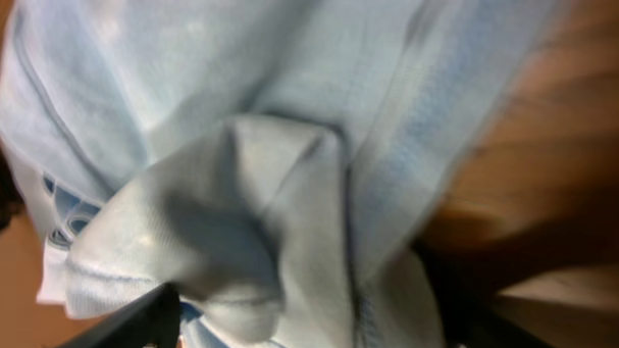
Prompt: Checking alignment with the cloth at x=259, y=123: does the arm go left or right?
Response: Left

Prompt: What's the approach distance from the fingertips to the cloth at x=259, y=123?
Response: 1.5 cm

